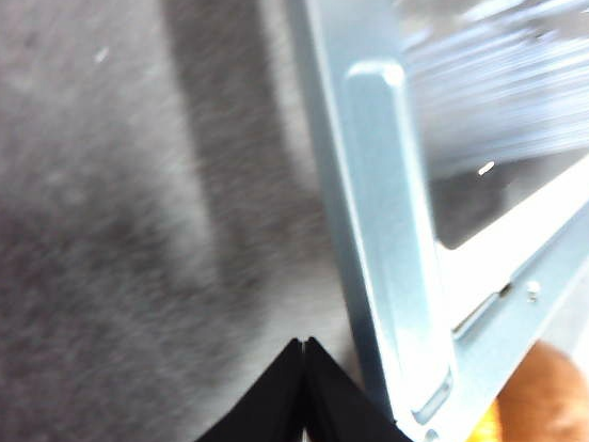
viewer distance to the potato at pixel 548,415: 19.6 centimetres
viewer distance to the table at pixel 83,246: 10.1 centimetres
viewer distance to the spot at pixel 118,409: 10.6 centimetres
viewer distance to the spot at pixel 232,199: 13.1 centimetres
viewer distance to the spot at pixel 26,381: 9.2 centimetres
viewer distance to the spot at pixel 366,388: 10.2 centimetres
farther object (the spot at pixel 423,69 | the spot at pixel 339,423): The spot at pixel 423,69
